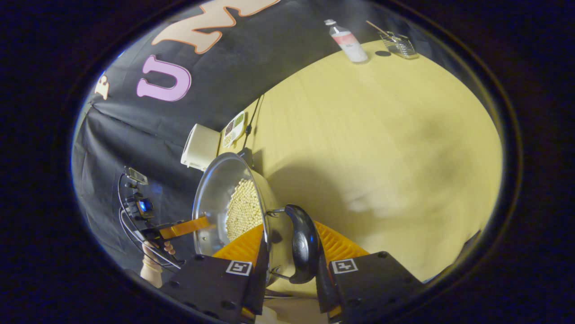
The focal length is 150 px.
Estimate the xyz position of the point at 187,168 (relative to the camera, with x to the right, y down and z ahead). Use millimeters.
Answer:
(-682, 21, 812)

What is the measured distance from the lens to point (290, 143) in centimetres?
35.9

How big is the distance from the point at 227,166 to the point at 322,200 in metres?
0.193

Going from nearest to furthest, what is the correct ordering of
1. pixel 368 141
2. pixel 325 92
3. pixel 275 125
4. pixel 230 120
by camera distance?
pixel 368 141 < pixel 325 92 < pixel 275 125 < pixel 230 120

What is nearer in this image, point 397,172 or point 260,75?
point 397,172

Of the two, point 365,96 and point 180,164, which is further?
point 180,164

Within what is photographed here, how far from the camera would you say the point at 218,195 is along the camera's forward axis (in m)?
0.291

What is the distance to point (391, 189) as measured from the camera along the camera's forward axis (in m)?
0.176

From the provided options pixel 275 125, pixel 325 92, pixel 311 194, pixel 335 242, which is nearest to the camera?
pixel 335 242

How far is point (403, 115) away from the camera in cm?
18.8

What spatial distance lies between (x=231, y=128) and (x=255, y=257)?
63.9 centimetres

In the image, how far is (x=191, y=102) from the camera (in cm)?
48.5

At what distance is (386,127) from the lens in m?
0.210

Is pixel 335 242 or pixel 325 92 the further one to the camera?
pixel 325 92

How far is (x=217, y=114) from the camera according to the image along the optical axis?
606 mm

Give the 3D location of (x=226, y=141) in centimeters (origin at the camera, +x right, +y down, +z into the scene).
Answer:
(-27.8, -12.5, 60.0)

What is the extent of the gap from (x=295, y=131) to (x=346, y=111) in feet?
0.466

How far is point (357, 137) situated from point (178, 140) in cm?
94.0

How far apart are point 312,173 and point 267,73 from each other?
466 mm

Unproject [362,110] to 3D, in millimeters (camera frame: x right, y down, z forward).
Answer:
(159, -133, 251)

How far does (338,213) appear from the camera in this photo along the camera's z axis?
0.733ft

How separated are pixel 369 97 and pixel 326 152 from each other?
0.177 meters

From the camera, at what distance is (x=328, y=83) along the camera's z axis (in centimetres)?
33.6
